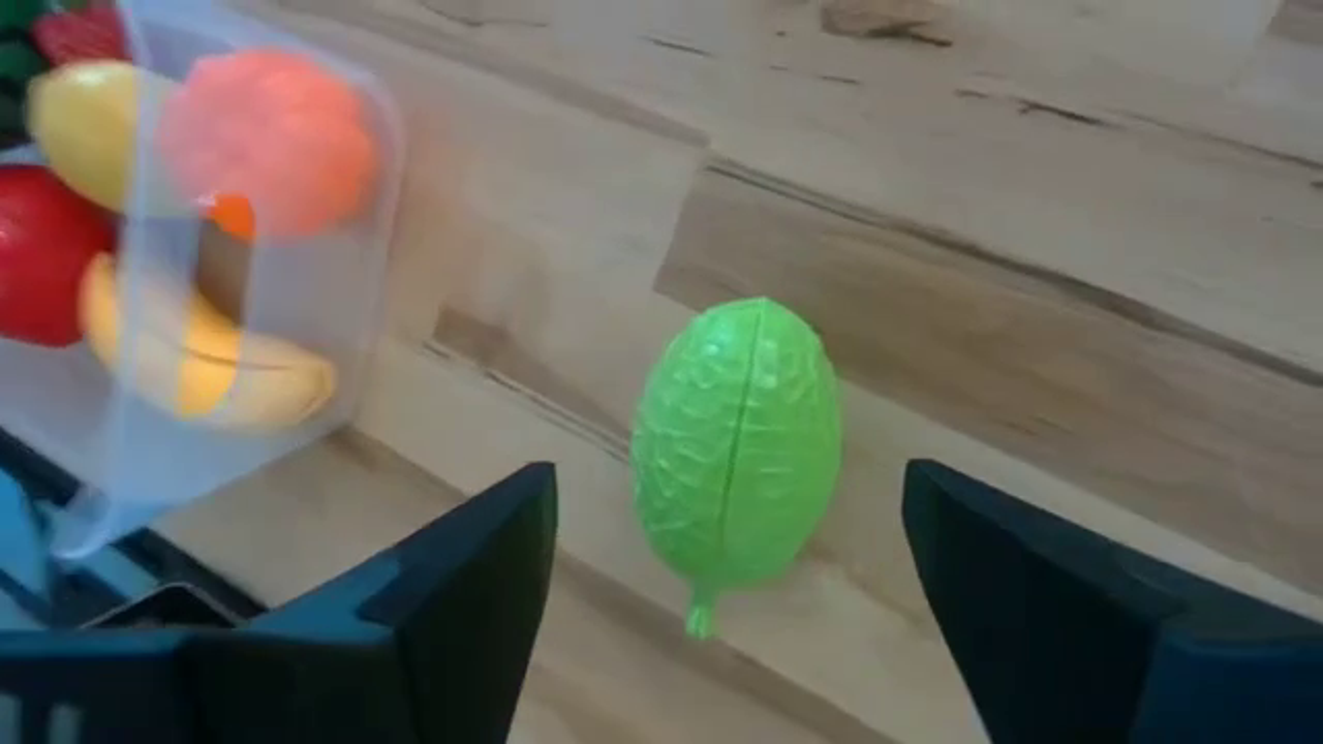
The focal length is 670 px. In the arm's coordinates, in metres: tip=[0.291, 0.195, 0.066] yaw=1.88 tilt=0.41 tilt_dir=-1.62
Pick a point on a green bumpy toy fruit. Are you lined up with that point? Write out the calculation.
Green bumpy toy fruit: at (736, 426)
Spot straight below the gripper: (786, 423)
Error right in the image ≈ -0.009 m
Error up in the image ≈ 0.000 m
Image right, in the arm's axes = (cos(yaw), sin(yaw)) = (cos(1.88), sin(1.88)) = (-0.304, 0.953)
Image up, in the arm's axes = (-sin(yaw), cos(yaw)) = (-0.953, -0.304)
Move = error right × image right + error up × image up = -0.009 × (-0.304, 0.953) + 0.000 × (-0.953, -0.304) = (0.003, -0.009) m
Goal = tip + move = (0.291, 0.195) + (0.003, -0.009) = (0.294, 0.186) m
Distance to move = √(0.003² + (-0.009)²) = 0.009 m
Lined up (within 0.02 m)? 0.009 < 0.02, so yes
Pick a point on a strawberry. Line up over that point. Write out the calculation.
Strawberry: at (75, 34)
Spot straight below the gripper: (786, 423)
Error right in the image ≈ -0.222 m
Error up in the image ≈ 0.099 m
Image right, in the arm's axes = (cos(yaw), sin(yaw)) = (cos(1.88), sin(1.88)) = (-0.304, 0.953)
Image up, in the arm's axes = (-sin(yaw), cos(yaw)) = (-0.953, -0.304)
Move = error right × image right + error up × image up = -0.222 × (-0.304, 0.953) + 0.099 × (-0.953, -0.304) = (-0.027, -0.242) m
Goal = tip + move = (0.291, 0.195) + (-0.027, -0.242) = (0.264, -0.047) m
Distance to move = √((-0.027)² + (-0.242)²) = 0.244 m
Lined up to begin with (within 0.02 m)? 0.244 ≥ 0.02, so no
